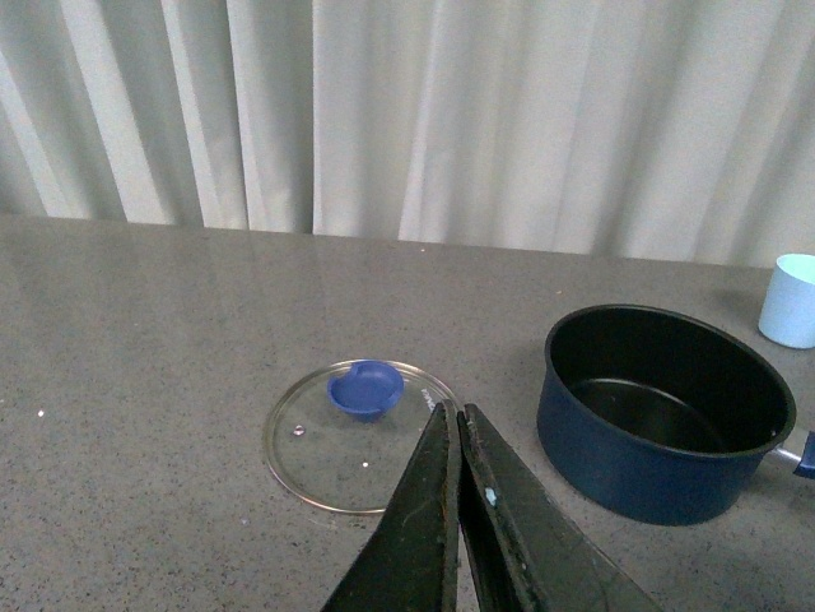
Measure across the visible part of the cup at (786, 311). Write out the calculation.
Real size ≈ 9.9 cm
Edge pixels: (786, 254), (786, 346)
Size in pixels = 346 - 254 = 92 px
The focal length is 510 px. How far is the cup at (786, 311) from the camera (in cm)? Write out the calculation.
Distance = focal length × real size / size in pixels = 510 × 9.9 / 92 = 54.9 cm
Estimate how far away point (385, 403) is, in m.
0.39
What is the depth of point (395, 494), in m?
0.07
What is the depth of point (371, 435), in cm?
42.2
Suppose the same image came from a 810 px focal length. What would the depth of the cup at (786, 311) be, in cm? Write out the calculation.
Distance = focal length × real size / size in pixels = 810 × 9.9 / 92 = 87.2 cm
